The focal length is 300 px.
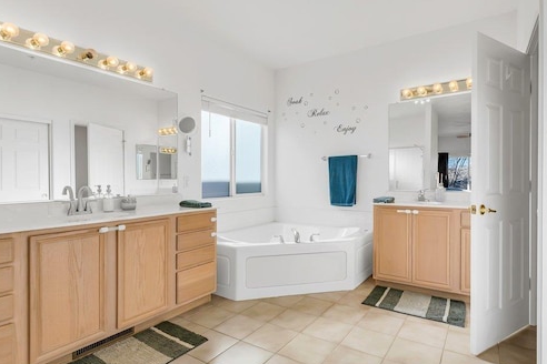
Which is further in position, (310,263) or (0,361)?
(310,263)

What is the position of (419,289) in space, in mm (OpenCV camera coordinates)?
(1451, 1056, 2854)

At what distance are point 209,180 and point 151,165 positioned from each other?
2.70 ft

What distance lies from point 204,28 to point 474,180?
2.91 m

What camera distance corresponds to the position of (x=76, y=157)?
2350mm

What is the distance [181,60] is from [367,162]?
92.5 inches

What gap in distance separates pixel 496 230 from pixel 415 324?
37.5 inches

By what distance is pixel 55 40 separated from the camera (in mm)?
2272

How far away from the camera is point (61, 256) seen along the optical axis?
1851 mm

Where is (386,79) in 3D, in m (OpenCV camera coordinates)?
(1.33, -1.20, 3.38)

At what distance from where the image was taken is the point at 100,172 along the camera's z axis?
8.22 ft

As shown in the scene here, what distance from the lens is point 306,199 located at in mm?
4060

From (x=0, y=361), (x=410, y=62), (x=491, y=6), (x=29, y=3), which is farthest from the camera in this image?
(x=410, y=62)

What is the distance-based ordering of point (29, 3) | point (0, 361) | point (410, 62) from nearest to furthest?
point (0, 361) → point (29, 3) → point (410, 62)

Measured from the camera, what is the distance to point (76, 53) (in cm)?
238

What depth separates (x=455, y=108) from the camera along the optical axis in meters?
2.99

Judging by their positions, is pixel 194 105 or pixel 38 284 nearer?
pixel 38 284

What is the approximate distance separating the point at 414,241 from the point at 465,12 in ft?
7.37

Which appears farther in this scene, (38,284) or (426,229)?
(426,229)

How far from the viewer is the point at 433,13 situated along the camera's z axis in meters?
2.73

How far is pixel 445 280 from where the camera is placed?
264 cm

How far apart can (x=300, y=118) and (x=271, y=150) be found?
2.02ft

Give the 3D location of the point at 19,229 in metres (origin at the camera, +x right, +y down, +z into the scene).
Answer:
(-1.32, 0.25, 1.69)
